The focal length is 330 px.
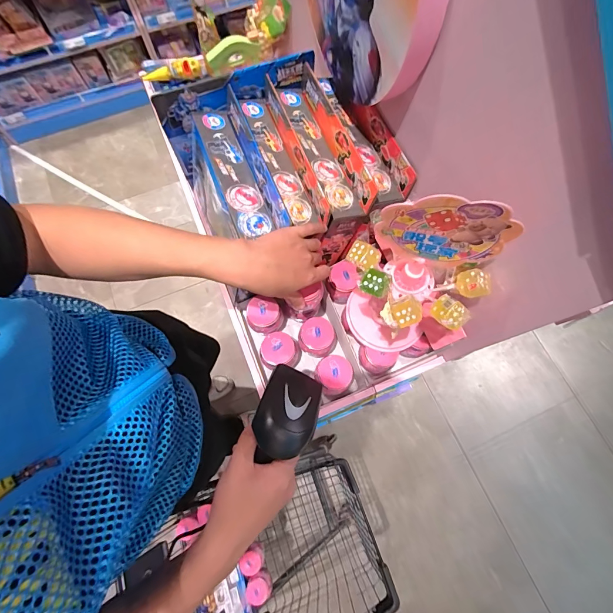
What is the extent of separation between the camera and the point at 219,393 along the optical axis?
142.2 cm

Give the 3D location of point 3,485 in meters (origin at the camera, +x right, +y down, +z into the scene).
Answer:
(-0.211, 0.125, 0.232)

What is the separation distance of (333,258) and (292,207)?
0.471 ft

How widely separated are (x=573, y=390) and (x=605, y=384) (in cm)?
18.4

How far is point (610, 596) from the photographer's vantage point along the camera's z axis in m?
1.201

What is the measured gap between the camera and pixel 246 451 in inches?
14.34

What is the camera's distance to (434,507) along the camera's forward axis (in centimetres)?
138.2

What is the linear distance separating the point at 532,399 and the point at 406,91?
5.078 feet

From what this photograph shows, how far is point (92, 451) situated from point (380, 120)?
554 mm

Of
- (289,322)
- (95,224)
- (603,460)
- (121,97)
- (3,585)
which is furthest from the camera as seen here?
(121,97)

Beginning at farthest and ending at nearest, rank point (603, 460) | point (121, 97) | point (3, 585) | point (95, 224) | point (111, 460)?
point (121, 97), point (603, 460), point (95, 224), point (111, 460), point (3, 585)

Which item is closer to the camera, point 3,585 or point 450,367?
point 3,585

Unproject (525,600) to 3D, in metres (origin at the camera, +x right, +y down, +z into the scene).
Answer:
(0.778, 1.048, 1.189)

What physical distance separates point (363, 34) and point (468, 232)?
282mm

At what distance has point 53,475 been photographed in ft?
0.886

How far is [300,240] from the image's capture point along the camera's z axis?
0.449 metres

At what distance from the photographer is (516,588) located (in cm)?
120.8

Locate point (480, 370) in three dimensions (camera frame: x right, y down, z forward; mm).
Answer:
(803, 295, 1545)

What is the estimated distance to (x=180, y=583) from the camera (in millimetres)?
325

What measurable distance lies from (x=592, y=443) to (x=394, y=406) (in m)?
0.822

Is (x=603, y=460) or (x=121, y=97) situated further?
(x=121, y=97)

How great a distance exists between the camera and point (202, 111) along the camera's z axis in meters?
0.544

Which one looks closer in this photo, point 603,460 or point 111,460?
point 111,460
